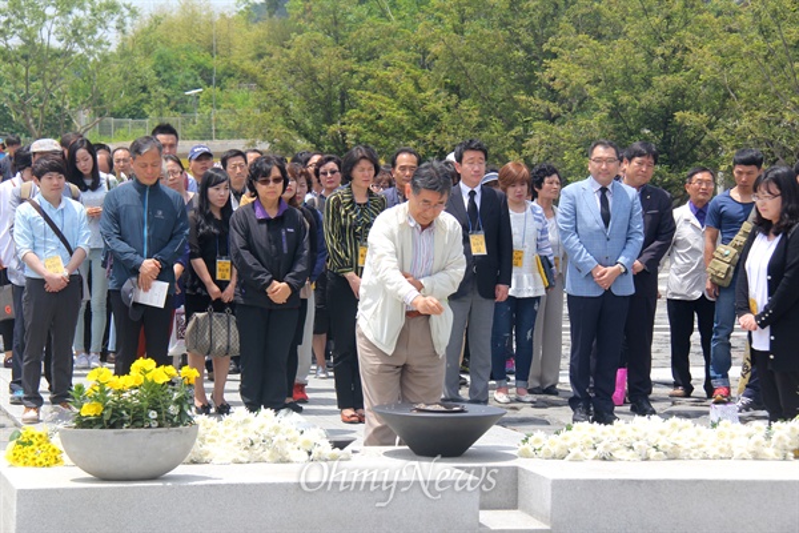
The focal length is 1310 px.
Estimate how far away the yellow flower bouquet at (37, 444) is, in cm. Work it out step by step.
Edge pixels: (5, 451), (62, 451)
Physical size ≈ 27.3 cm
Apparent size = 62 − 5 = 57 px
Depth = focal length × physical size ÷ apparent size = 1310 × 27.3 ÷ 57 = 627.4 cm
